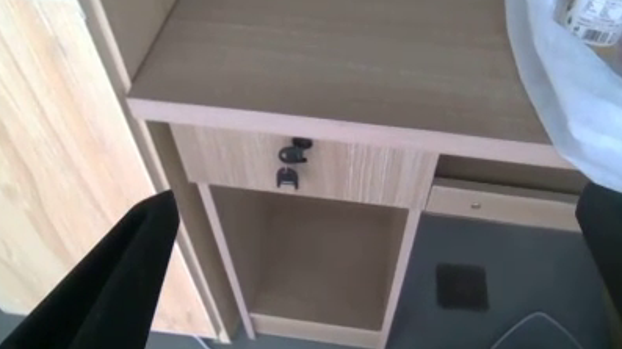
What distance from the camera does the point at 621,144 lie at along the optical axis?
42.8 centimetres

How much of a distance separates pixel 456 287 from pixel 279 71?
783mm

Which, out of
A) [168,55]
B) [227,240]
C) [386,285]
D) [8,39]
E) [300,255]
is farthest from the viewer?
[300,255]

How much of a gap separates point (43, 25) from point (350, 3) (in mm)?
327

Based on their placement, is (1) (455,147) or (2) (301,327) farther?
(2) (301,327)

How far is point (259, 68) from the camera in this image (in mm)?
550

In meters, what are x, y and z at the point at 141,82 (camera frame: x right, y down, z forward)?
(-0.169, -0.091, 0.535)

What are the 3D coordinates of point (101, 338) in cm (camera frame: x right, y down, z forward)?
(-3.6, 2.9, 8.8)

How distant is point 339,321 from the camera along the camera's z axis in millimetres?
960

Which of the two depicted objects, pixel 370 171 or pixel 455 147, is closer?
pixel 455 147

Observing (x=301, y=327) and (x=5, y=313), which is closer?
(x=301, y=327)

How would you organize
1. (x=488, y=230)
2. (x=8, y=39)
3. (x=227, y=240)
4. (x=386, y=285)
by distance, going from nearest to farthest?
1. (x=8, y=39)
2. (x=227, y=240)
3. (x=386, y=285)
4. (x=488, y=230)

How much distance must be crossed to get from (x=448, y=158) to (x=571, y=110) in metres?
0.147

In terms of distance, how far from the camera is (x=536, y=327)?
3.511 feet

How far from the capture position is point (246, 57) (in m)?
0.561

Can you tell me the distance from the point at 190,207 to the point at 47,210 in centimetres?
19.6

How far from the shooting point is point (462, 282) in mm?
1147

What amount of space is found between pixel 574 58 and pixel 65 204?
0.618 metres

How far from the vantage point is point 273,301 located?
3.242 feet

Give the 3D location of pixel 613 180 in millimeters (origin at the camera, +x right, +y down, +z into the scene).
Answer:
(274, 6, 457)

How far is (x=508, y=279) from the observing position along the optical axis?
1146mm

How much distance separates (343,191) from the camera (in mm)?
599

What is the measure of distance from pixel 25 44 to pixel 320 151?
29.2cm
